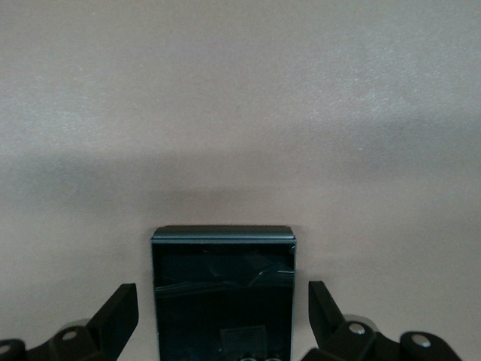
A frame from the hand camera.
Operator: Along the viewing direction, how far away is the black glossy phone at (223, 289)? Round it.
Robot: About 15 cm
